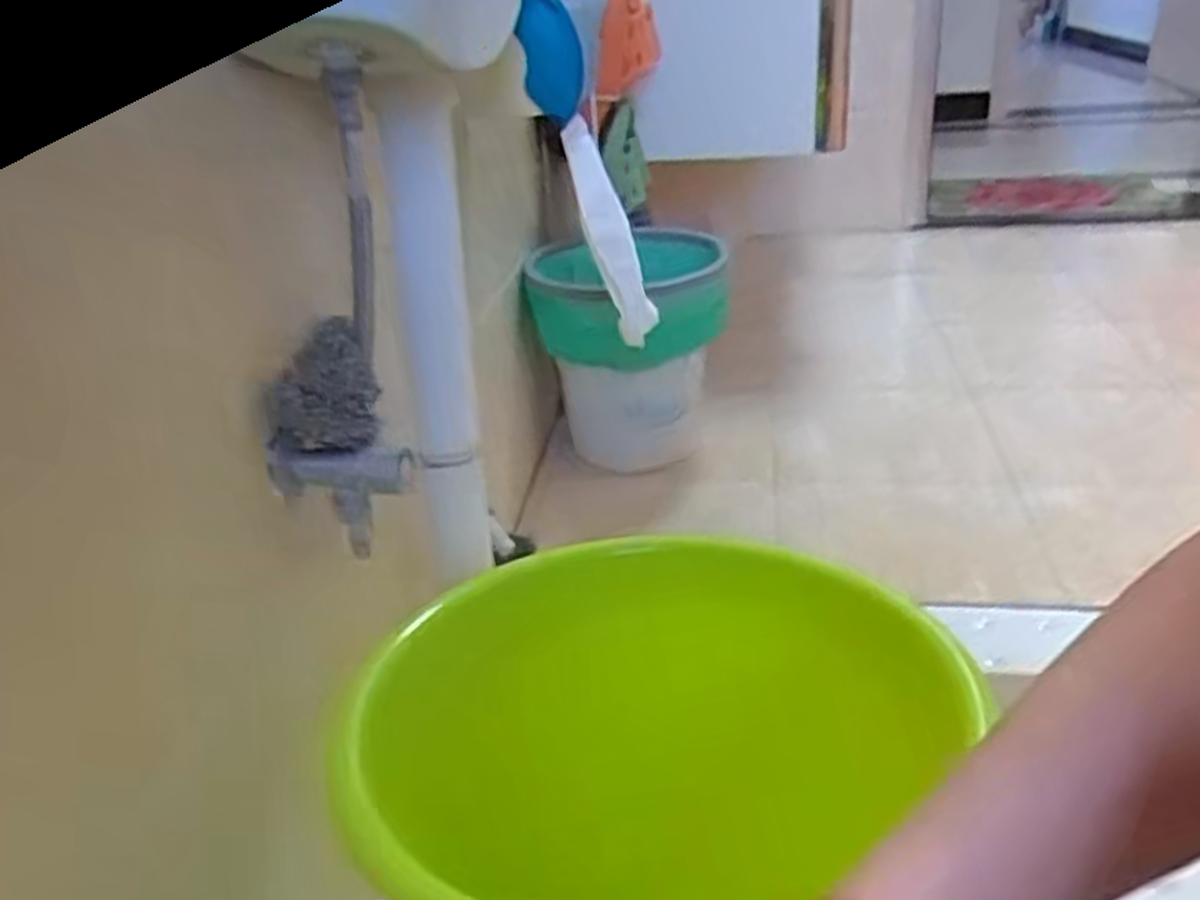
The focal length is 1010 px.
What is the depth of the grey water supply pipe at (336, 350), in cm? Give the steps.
Edges: (319, 46), (377, 495)
Actual size ≈ 27.3 cm
Size in the image = √((377 - 319)² + (495 - 46)²) = 453 px
Distance from the camera = focal length · actual size / size in the image = 1010 · 27.3 / 453 = 60.9 cm
